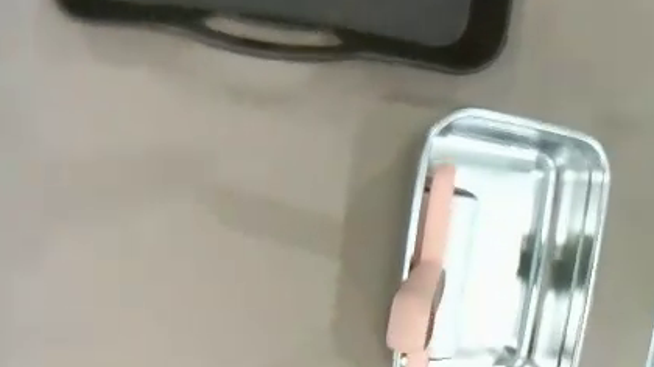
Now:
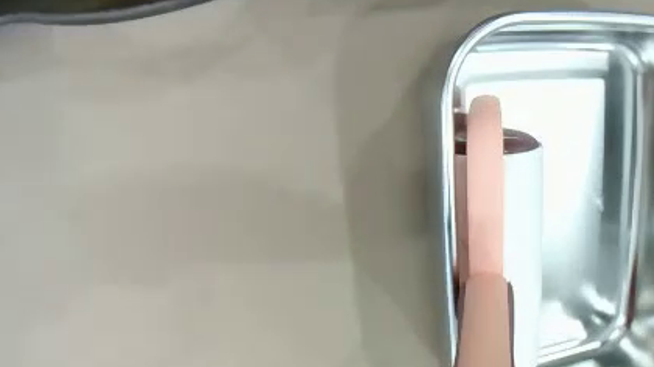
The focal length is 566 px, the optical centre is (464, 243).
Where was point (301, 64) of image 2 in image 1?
[337, 122]
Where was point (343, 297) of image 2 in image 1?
[327, 285]
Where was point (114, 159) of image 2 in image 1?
[201, 148]
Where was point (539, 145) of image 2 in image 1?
[476, 198]
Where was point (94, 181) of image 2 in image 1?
[183, 158]
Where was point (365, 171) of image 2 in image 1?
[361, 201]
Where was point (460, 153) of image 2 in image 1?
[426, 192]
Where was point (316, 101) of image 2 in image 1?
[341, 148]
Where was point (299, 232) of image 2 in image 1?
[309, 231]
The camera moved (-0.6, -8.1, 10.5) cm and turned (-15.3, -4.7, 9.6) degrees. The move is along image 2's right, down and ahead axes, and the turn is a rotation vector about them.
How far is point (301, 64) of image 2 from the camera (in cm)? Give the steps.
In image 1: (337, 122)
Lens distortion: too large to triangulate
Depth ≈ 21.1 cm
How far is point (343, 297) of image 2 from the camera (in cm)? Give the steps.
In image 1: (327, 285)
Lens distortion: small
With the camera's turn undone = (327, 285) rotated by (15.3, 4.7, -9.6) degrees = (370, 152)
Disparity in y = 152 - 297 = -145 px
Pixels from centre = 152 - 243 = -91 px
Depth = (focal length · move down - pixels from centre · move ahead) / disparity = (566 · (-8.1) - (-91) · 10.5) / (-145) = (-4584.6 - (-955.5)) / (-145) = -3629.1 / (-145) = 25.0 cm
